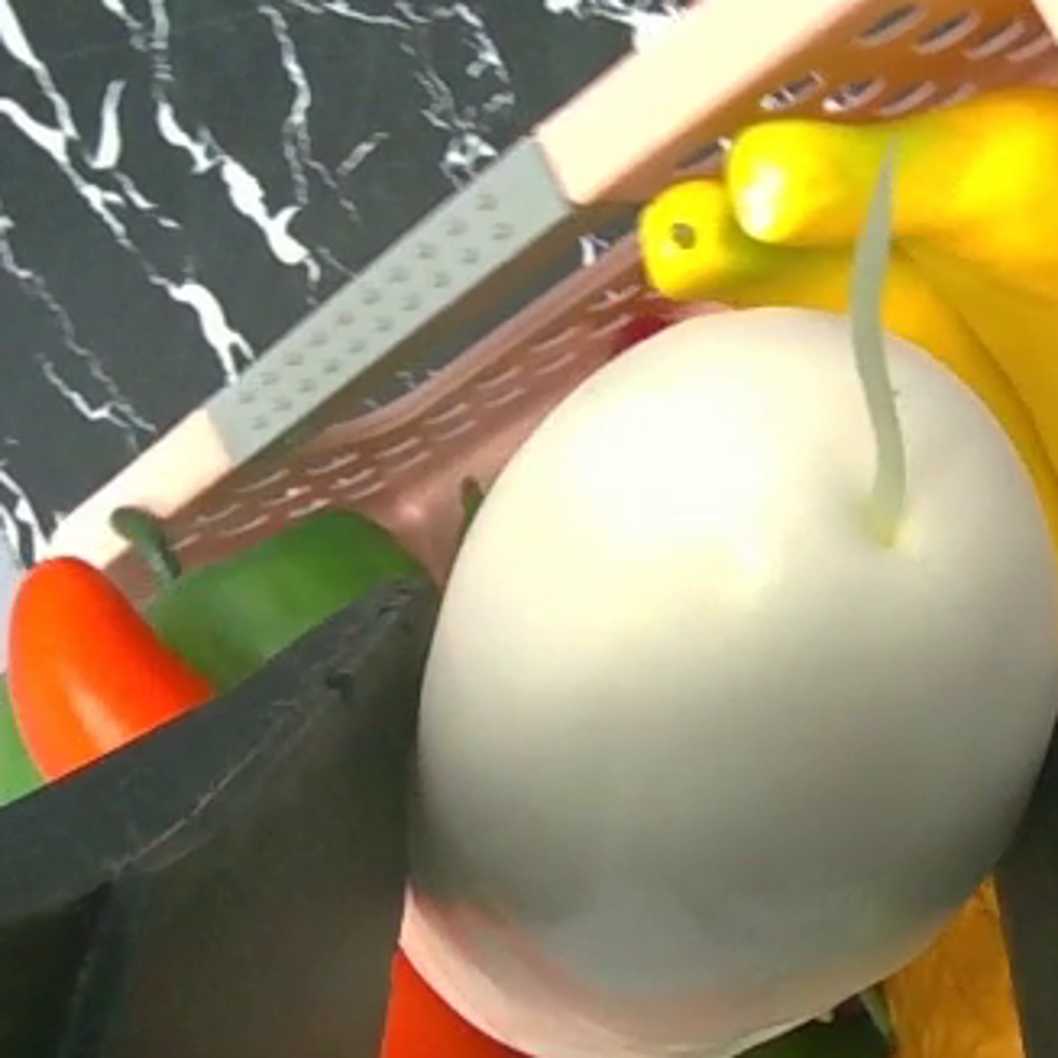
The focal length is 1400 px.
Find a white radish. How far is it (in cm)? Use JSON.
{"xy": [745, 668], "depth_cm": 10.4}
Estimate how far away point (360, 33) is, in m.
0.287
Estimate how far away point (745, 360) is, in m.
0.113
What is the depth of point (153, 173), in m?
0.328
